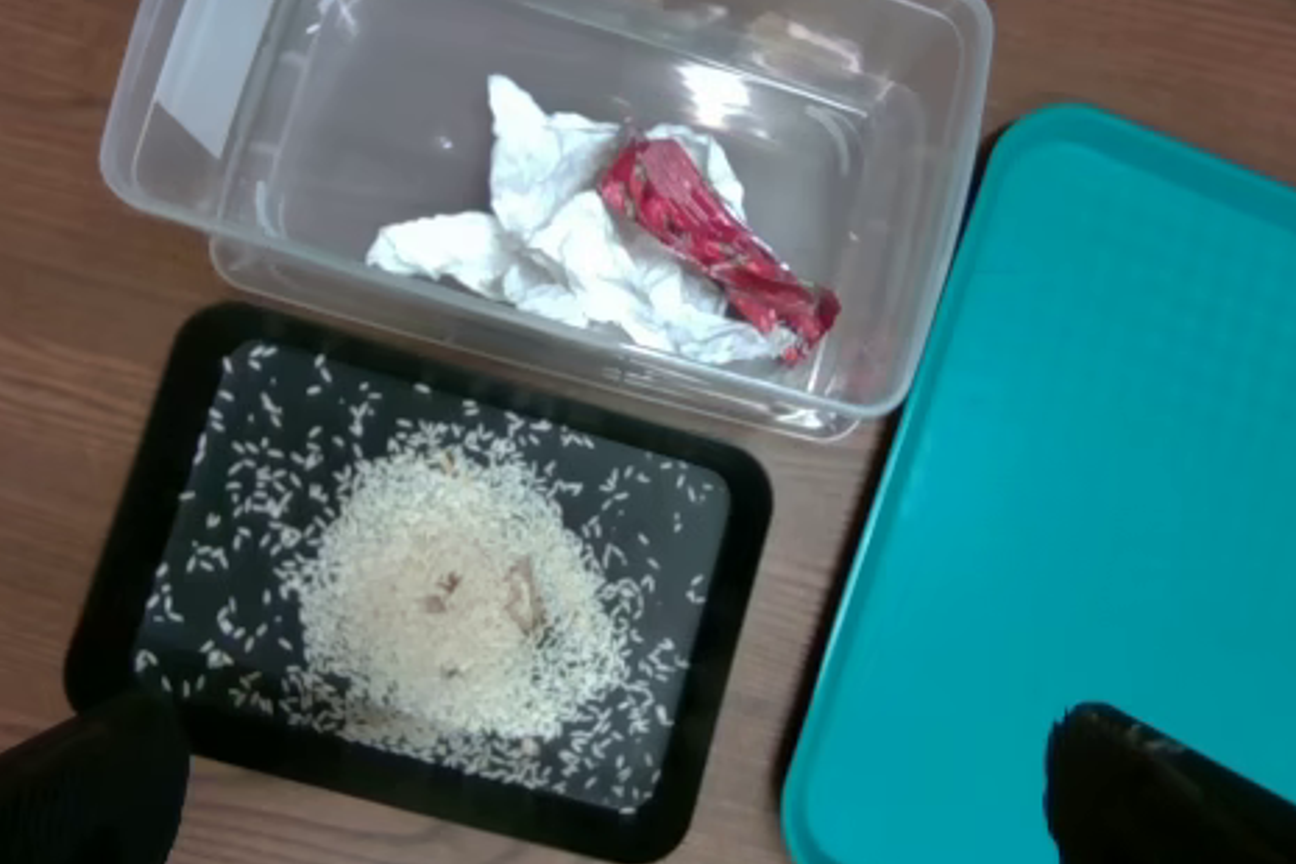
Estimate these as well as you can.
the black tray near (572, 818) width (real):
0.200 meters
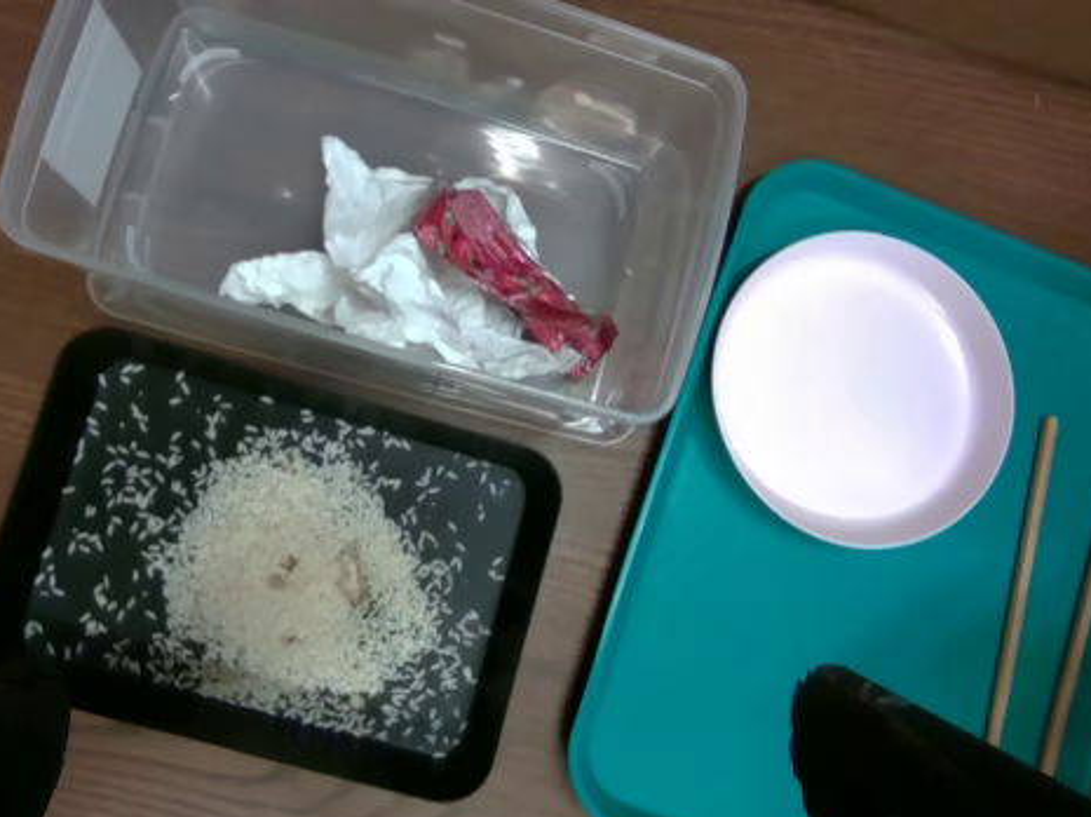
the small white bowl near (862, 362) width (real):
0.190 meters
